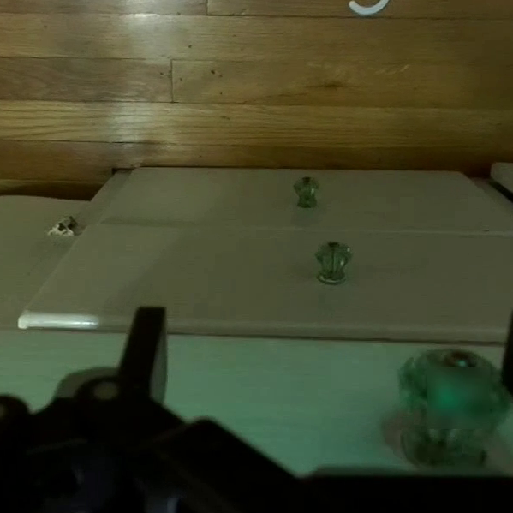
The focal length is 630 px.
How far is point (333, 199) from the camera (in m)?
0.736
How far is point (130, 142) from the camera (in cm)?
90.6
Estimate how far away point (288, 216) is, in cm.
67.9
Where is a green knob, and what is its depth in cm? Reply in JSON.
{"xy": [335, 253], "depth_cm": 50.0}
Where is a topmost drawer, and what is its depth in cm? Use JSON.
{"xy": [434, 201], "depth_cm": 72.7}
